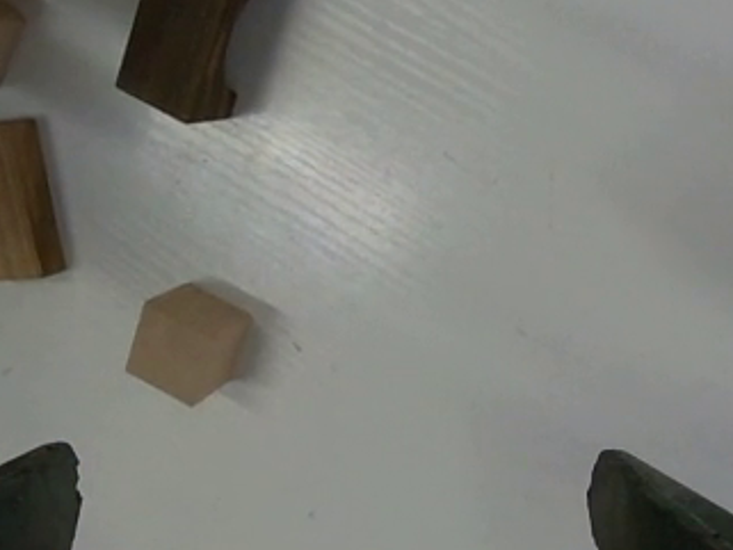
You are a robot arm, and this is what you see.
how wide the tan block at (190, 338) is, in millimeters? Something like 41 mm.
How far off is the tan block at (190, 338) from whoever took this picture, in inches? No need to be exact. Approximately 12 in.
